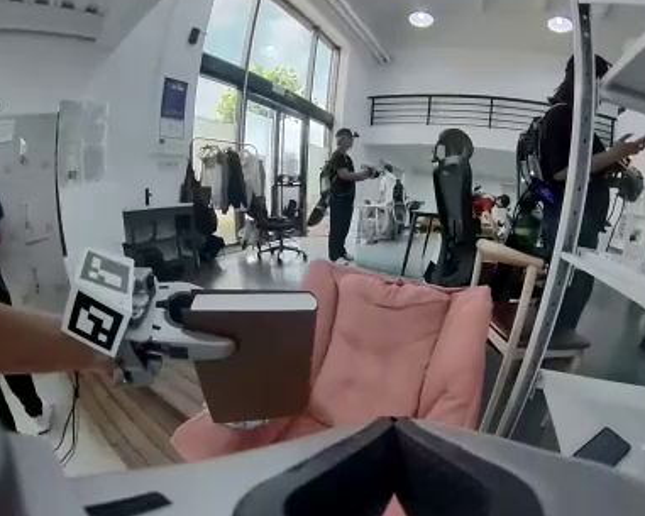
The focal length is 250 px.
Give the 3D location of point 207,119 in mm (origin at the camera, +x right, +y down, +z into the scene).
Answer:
(-1640, -1909, 3448)

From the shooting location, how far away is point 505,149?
4295 mm

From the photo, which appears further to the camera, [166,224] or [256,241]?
[256,241]

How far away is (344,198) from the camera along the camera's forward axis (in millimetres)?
3012

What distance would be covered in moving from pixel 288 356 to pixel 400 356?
0.51m

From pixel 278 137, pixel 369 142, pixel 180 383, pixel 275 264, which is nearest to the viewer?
pixel 180 383

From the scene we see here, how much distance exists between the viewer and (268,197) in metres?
3.97

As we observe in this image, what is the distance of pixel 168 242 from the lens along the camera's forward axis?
291.8cm

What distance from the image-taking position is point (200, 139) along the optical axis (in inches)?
125.64

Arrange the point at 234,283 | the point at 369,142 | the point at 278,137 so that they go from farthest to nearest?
the point at 369,142, the point at 278,137, the point at 234,283

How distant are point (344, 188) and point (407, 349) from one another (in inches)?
99.06

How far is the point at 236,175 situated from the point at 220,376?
3346 millimetres

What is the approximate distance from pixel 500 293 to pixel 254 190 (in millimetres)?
3303

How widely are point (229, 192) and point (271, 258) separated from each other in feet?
3.44

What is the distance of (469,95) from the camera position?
4549 millimetres

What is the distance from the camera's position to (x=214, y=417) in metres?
0.37

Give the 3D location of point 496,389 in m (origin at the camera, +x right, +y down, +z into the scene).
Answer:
(0.532, 0.411, 0.609)

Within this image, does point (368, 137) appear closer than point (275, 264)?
No

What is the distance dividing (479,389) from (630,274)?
0.41 m

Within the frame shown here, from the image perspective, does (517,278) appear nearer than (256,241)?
Yes

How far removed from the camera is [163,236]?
2.85 m

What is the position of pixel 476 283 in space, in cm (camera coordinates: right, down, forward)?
(59.4, 8.7, 87.5)

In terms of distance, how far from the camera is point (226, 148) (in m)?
3.37
